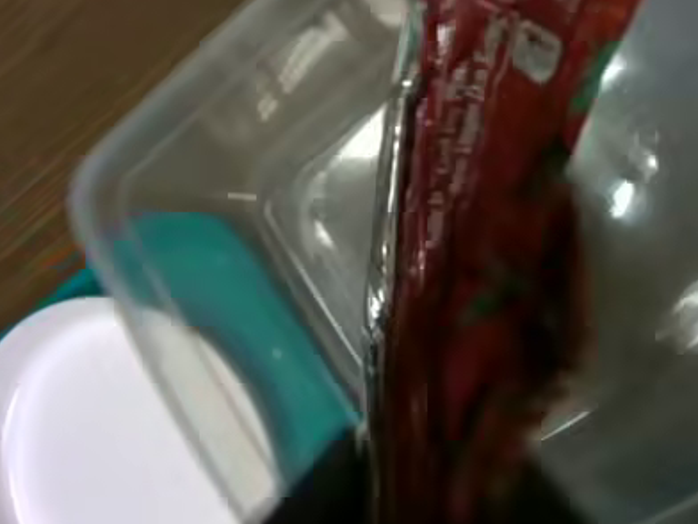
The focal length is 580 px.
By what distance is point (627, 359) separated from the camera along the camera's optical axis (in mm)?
228

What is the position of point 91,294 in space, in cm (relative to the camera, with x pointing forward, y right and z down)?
(30.9, -12.8, 1.6)

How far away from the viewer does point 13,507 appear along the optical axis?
1.091ft

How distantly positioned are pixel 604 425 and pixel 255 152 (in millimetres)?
186

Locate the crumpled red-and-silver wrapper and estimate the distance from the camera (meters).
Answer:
(499,195), 0.083 meters

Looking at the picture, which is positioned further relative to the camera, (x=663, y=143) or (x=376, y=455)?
(x=663, y=143)

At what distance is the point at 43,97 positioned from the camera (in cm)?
33.1

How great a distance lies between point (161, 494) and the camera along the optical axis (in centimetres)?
30.6

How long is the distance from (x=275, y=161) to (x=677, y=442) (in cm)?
21.0

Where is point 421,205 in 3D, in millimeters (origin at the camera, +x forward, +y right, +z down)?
(81, 10, -8)

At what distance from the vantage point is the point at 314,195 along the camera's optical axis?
271 mm

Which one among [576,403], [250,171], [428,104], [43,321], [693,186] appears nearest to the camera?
[428,104]

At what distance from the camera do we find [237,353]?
0.221 metres

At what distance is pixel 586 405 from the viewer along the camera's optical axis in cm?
23.5

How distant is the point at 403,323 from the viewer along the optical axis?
0.081m

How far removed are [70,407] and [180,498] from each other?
0.075 meters

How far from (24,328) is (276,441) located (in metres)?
0.144

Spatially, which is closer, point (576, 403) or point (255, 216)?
point (576, 403)
